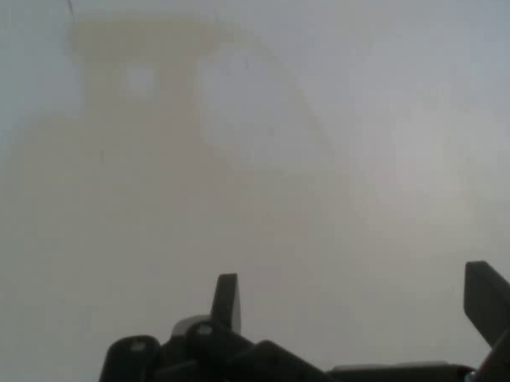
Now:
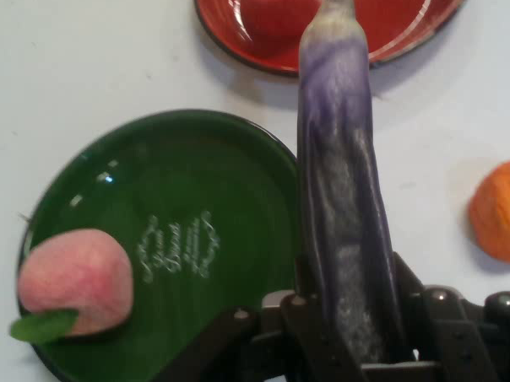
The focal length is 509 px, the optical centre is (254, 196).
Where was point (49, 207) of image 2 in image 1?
out of view
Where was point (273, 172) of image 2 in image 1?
out of view
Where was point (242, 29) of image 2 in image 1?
out of view
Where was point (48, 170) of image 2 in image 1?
out of view
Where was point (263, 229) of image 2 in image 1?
out of view
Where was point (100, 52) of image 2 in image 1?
out of view
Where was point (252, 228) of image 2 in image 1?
out of view
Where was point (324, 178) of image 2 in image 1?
out of view
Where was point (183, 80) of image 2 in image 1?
out of view
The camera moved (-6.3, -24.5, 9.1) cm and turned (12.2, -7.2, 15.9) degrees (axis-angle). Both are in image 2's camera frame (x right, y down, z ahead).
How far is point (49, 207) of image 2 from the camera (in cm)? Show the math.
Same point in image 1: out of view, so can't triangulate
Depth ≈ 40.4 cm
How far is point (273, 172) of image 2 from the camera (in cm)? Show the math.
Same point in image 1: out of view, so can't triangulate
Depth ≈ 38.8 cm
